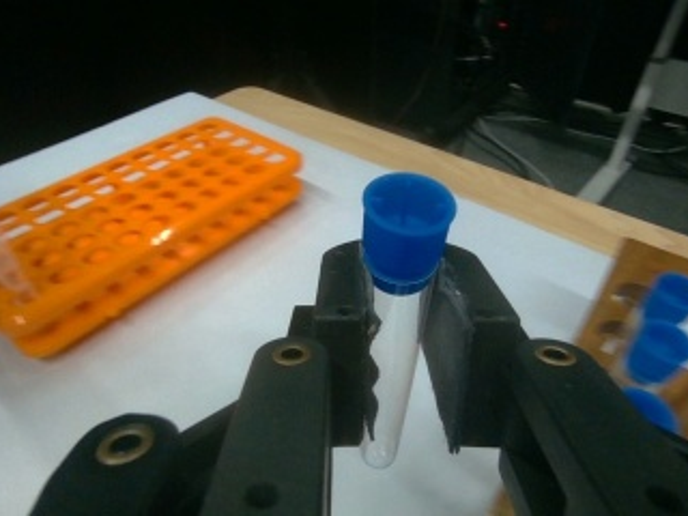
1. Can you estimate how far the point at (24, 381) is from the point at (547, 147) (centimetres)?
183.8cm
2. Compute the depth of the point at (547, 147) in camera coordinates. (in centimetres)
176.6cm
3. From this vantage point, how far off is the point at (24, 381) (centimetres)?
28.5cm
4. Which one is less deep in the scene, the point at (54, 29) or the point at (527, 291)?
the point at (527, 291)
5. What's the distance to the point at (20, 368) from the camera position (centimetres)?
29.2cm
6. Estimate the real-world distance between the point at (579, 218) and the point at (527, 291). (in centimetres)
14.2cm
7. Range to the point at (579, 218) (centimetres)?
42.8cm
